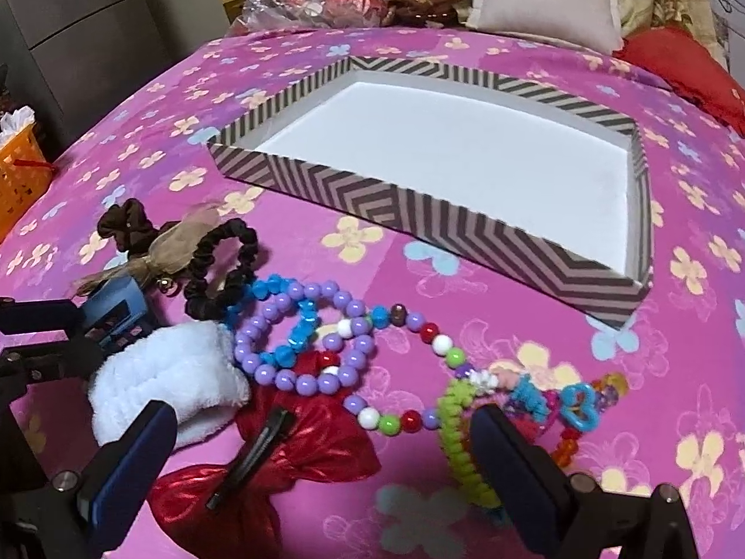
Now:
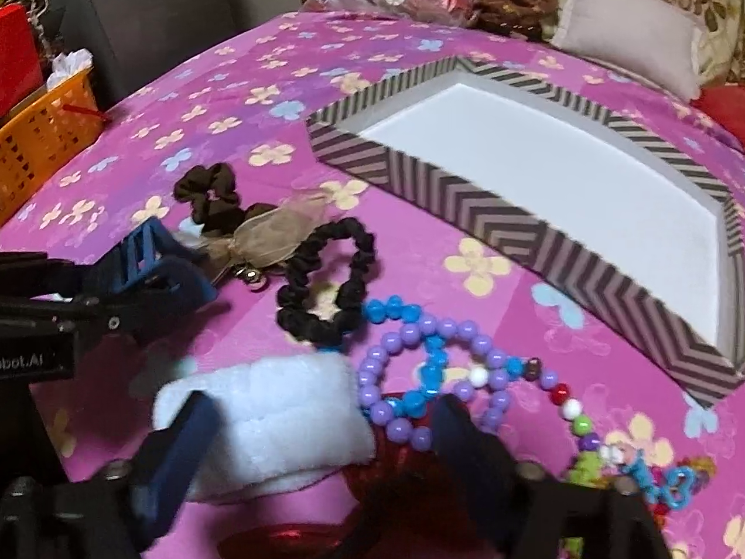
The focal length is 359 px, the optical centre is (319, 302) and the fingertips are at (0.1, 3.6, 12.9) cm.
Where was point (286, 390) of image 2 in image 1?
[168, 351]
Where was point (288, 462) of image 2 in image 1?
[176, 407]
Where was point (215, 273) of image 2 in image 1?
[139, 284]
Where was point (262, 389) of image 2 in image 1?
[153, 353]
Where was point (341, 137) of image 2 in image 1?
[233, 153]
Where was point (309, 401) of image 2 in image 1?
[184, 357]
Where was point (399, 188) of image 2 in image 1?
[284, 186]
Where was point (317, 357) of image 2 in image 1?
[192, 324]
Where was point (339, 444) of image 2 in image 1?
[209, 387]
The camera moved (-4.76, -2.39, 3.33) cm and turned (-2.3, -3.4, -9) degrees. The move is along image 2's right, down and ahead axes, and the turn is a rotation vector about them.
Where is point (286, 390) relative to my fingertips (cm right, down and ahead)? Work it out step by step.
Same point in image 1: (168, 351)
Lens distortion: too large to triangulate
Depth ≈ 11.8 cm
Right of the camera = (x − centre x) × depth ÷ focal length = (286 − 319) × 11.8 ÷ 359 = -1.1 cm
Down from the camera = (y − centre y) × depth ÷ focal length = (390 − 302) × 11.8 ÷ 359 = 2.9 cm
Offset = (right, down, depth) − fingertips = (-1.1, 2.9, 11.8) − (0.1, 3.6, 12.9) = (-1.2, -0.7, -1.1) cm
Between the fingers? yes
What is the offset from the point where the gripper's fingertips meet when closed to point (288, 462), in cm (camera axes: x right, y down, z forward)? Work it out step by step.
Same point in image 1: (176, 407)
Lens distortion: too large to triangulate
Depth ≈ 11.1 cm
Right of the camera ≈ -1.0 cm
Down from the camera ≈ 5.3 cm
Offset = (right, down, depth) − fingertips = (-1.0, 5.3, 11.1) − (0.1, 3.6, 12.9) = (-1.1, 1.7, -1.8) cm
Between the fingers? maybe
